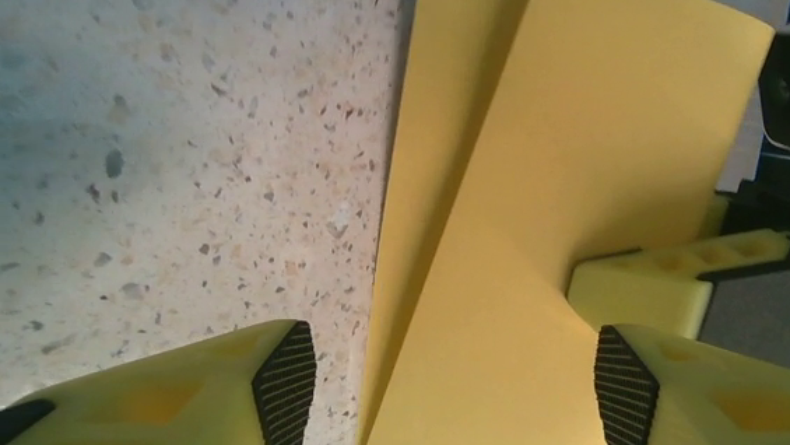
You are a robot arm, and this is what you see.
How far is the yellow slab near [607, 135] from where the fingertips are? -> 86 millimeters
